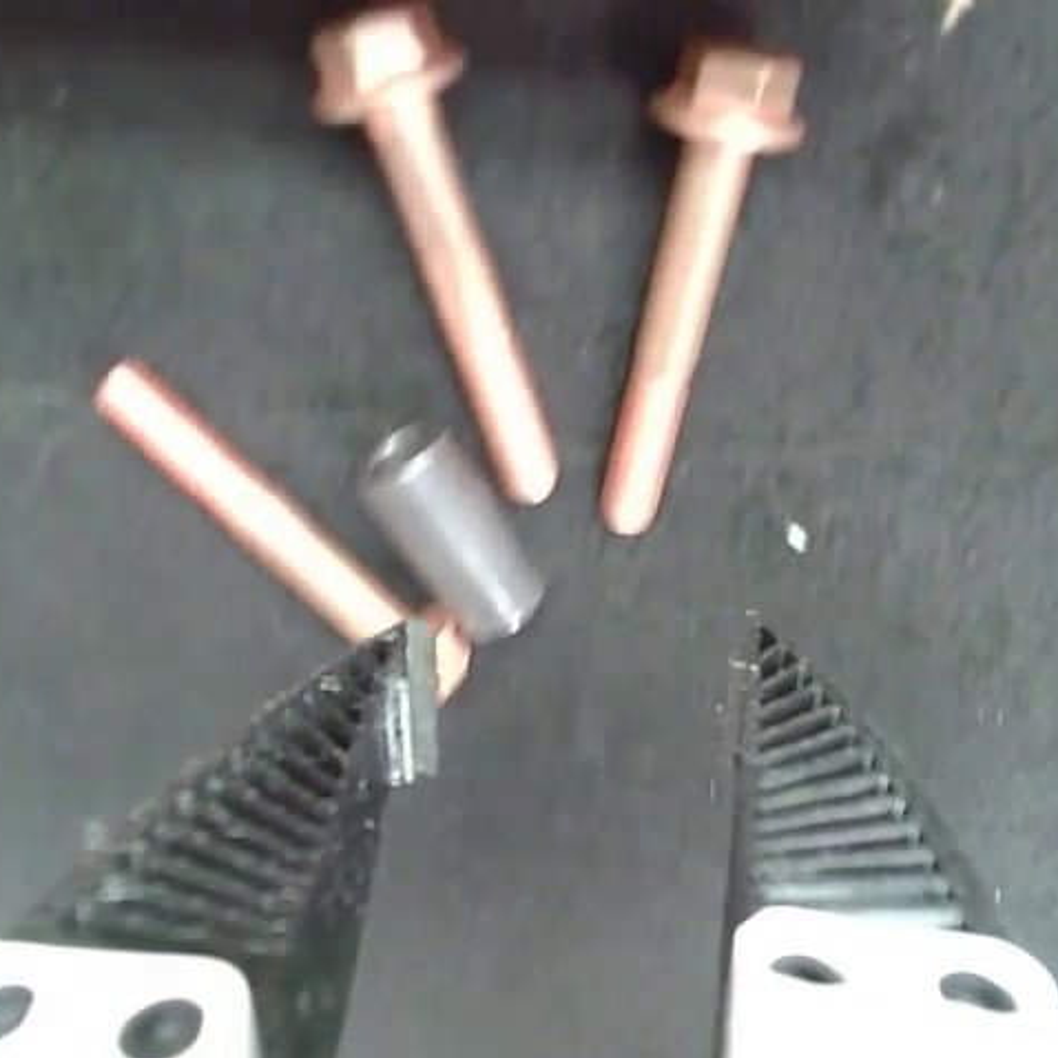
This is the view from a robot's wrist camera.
I'm about to grab the dark sleeve. How wide is it? Answer: 1.7 cm
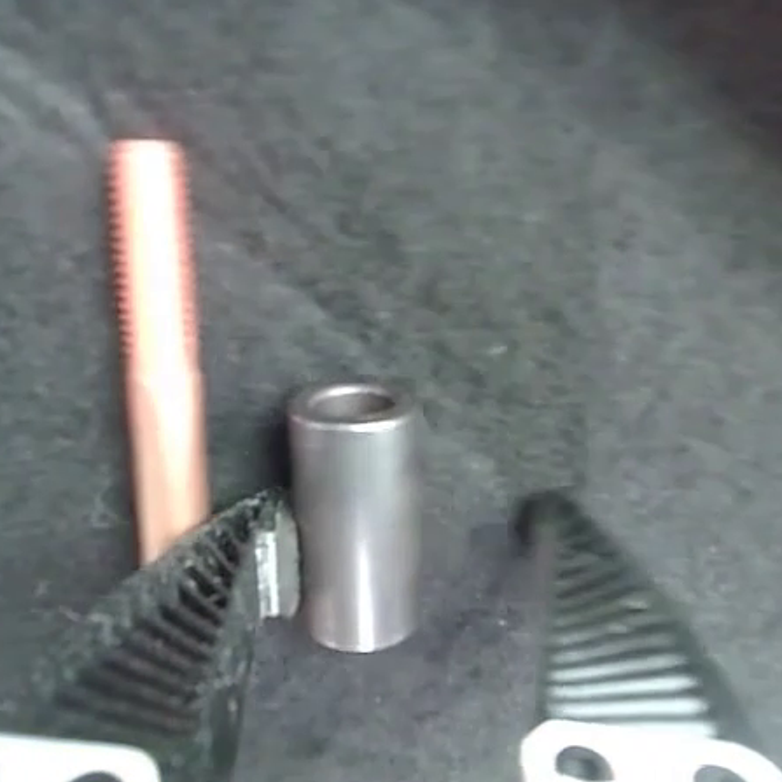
I'm about to grab the dark metal sleeve. How wide is it? Answer: 1.9 cm
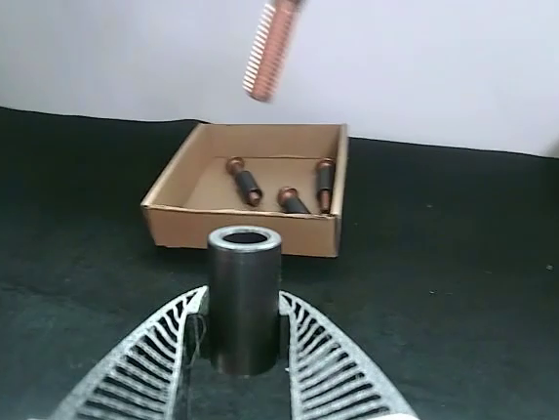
I'm about to grab the upright dark sleeve. How wide is it? Answer: 1.9 cm
